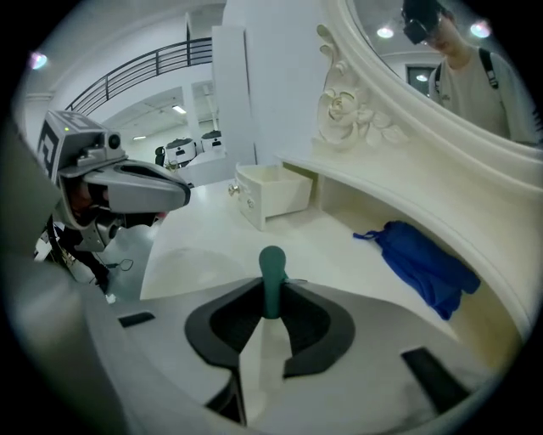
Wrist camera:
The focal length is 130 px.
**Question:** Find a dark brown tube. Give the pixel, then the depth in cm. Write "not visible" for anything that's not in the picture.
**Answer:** not visible

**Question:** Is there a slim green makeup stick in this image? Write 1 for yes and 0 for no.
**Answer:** 1

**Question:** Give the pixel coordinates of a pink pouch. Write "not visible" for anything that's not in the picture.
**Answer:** not visible

